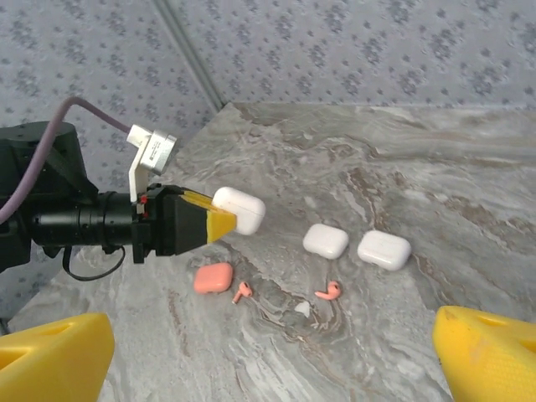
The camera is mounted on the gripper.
Centring the white case located at (386, 250) horizontally in the frame: does it need to travel right or left?
left

Is the white case located at (386, 250) less than 2.1 cm wide from edge to edge?
No.

Measured from the camera's view, what's the offset of the white case located at (386, 250) from the earbud located at (333, 289) in left/right, up/down and forward/back? Use centimetres. Count left and up and forward as positive.
-6.3, 4.7, -0.3

